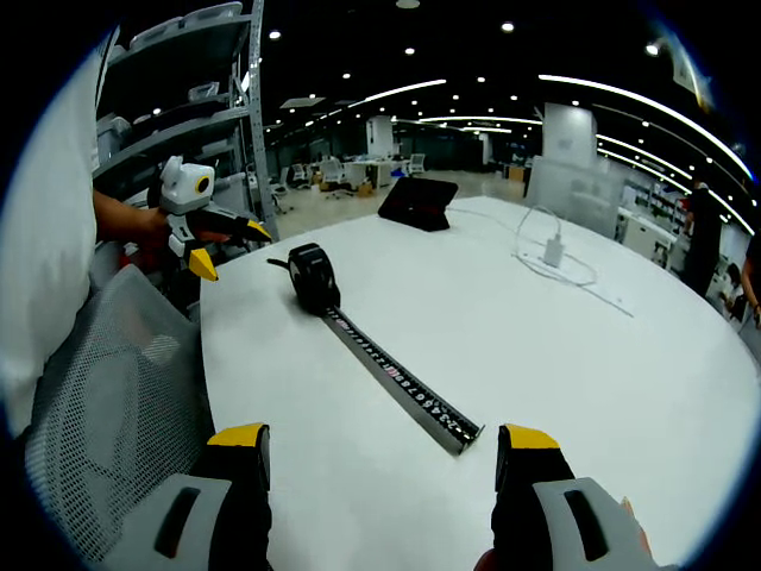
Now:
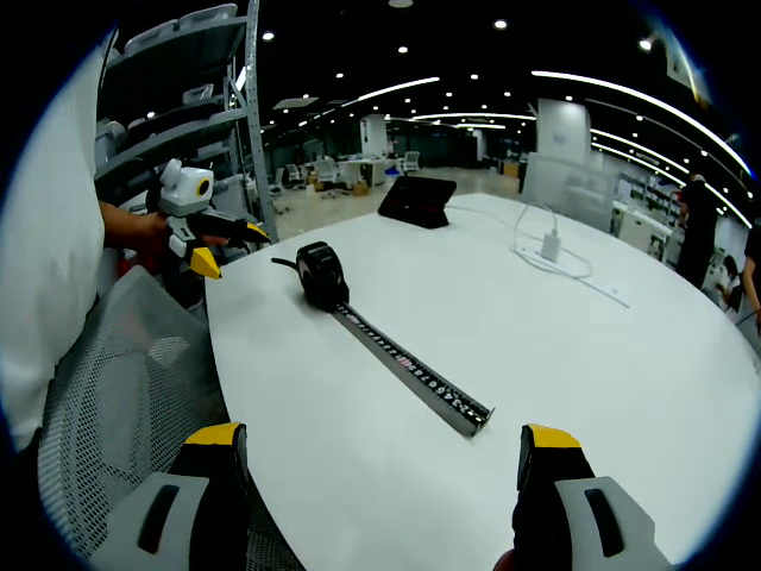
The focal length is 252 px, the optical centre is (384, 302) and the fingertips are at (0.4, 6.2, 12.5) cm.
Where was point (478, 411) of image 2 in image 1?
[466, 427]
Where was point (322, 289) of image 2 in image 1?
[312, 292]
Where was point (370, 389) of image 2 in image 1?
[354, 399]
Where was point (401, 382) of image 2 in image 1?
[387, 393]
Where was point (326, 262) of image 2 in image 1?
[316, 264]
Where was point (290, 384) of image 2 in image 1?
[275, 390]
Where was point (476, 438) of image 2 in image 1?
[463, 456]
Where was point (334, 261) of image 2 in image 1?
[325, 263]
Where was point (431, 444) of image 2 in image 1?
[414, 460]
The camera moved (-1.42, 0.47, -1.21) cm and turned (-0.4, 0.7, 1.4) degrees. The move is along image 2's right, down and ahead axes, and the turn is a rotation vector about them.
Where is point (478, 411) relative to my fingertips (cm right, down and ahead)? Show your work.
Match in image 1: (466, 427)
Lens distortion: significant, but it mostly cancels in the depth
Corrected for the turn = (466, 427) rotated by (0.4, -0.7, -1.4) degrees = (465, 422)
Shift in x = 465 - 478 = -13 px
Pixels from centre = 465 - 384 = 81 px
Depth = (focal length · move right - pixels from centre · move ahead) / shift = (252 · (-1.42) - 81 · (-1.21)) / (-13) = (-357.84 - (-98.01)) / (-13) = -259.83 / (-13) = 20.0 cm
Right of the camera ≈ 8.4 cm
Down from the camera ≈ 9.8 cm
From the fingertips = (right, down, depth) - fingertips = (8.4, 9.8, 20.0) - (0.4, 6.2, 12.5) = (8.0, 3.6, 7.5) cm
Between the fingers? no
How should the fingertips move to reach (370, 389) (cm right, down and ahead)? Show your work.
Match in image 1: (354, 399)
Lens distortion: small
Corrected for the turn = (354, 399) rotated by (0.4, -0.7, -1.4) degrees = (353, 398)
Shift in x = 353 - 370 = -17 px
Pixels from centre = 353 - 384 = -31 px
Depth = (focal length · move right - pixels from centre · move ahead) / shift = (252 · (-1.42) - (-31) · (-1.21)) / (-17) = (-357.84 - 37.51) / (-17) = -395.35 / (-17) = 23.3 cm
Right of the camera ≈ -1.3 cm
Down from the camera ≈ 8.4 cm
From the fingertips = (right, down, depth) - fingertips = (-1.3, 8.4, 23.3) - (0.4, 6.2, 12.5) = (-1.7, 2.2, 10.8) cm
Between the fingers? no
